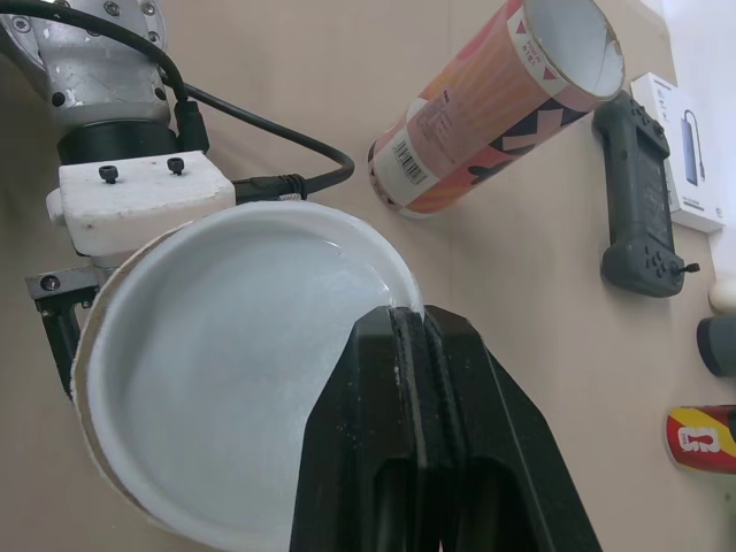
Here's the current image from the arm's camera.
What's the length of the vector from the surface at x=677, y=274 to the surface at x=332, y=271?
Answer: approx. 16.9 in
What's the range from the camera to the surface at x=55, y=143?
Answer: approx. 8.9 in
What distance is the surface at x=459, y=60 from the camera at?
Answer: approx. 9.2 in
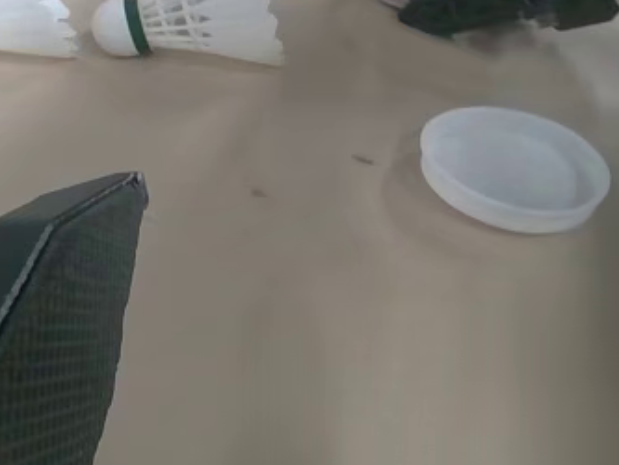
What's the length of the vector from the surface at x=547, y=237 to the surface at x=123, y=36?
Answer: approx. 7.4 in
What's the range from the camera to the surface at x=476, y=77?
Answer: approx. 13.6 in
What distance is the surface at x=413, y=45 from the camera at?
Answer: approx. 14.5 in
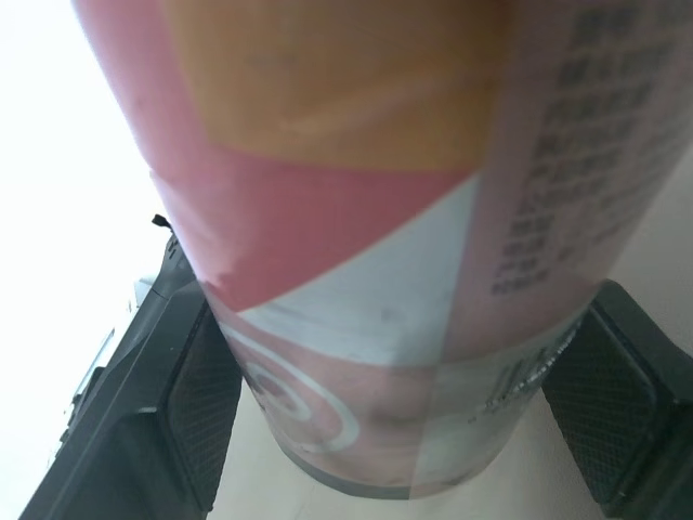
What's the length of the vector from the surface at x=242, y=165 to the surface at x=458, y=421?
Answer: approx. 1.8 in
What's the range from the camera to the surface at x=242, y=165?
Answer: approx. 1.9 in
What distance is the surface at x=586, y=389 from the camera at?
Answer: approx. 2.6 in
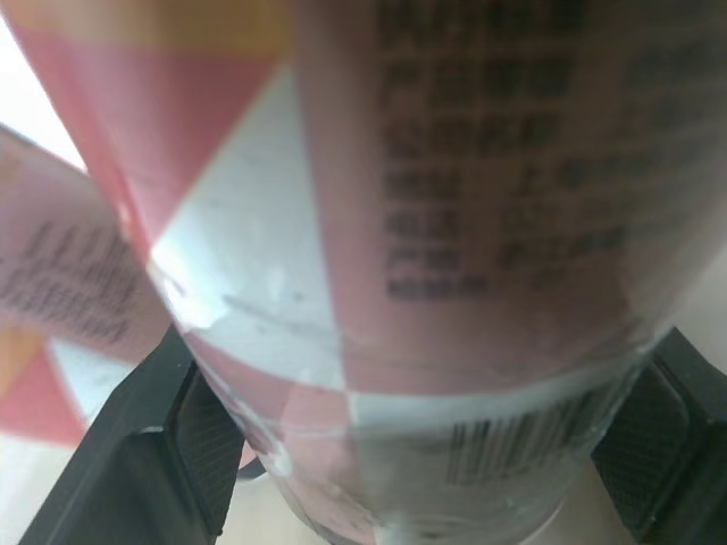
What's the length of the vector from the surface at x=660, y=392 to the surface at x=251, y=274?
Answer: approx. 2.2 in
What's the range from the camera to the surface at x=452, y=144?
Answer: approx. 1.5 in
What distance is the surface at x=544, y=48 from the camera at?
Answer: approx. 1.3 in
